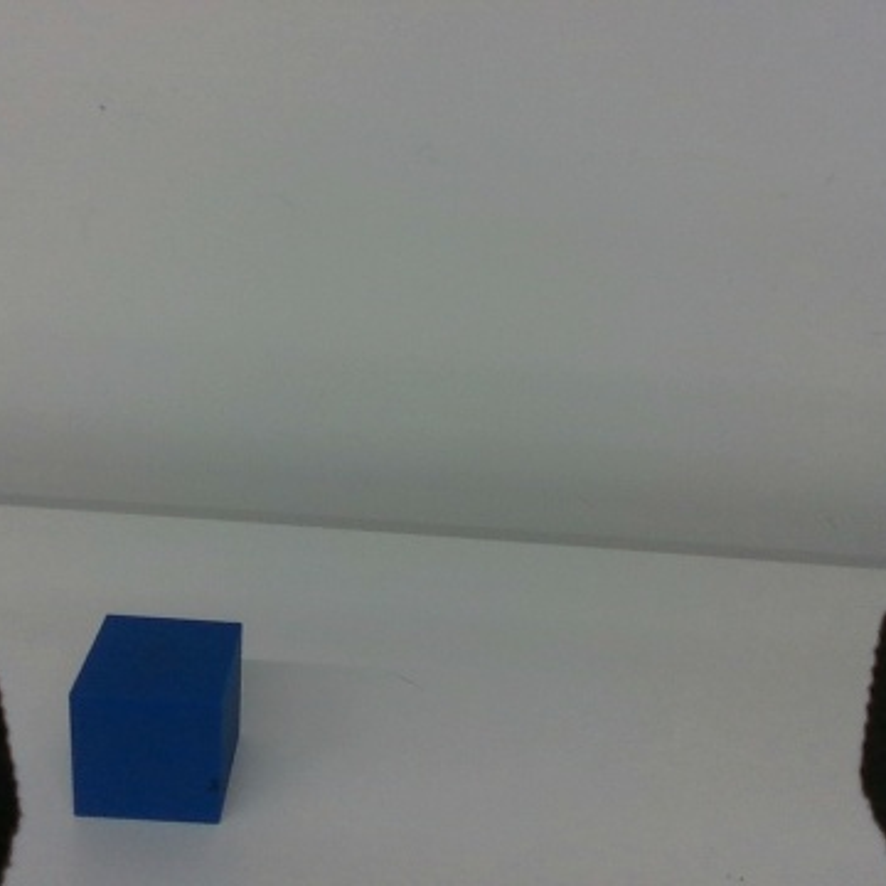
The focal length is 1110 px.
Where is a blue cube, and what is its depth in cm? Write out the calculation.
Pixel: (158, 687)
Edges: (148, 817), (159, 618)
Size in the image = sqrt((159 - 148)^2 + (817 - 618)^2) = 199 px
Actual size: about 7.0 cm
Distance from the camera = focal length * actual size / size in the image = 1110 * 7.0 / 199 = 39.0 cm
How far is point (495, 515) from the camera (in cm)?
66.8
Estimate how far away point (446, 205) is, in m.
0.59
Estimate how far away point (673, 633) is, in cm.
53.8
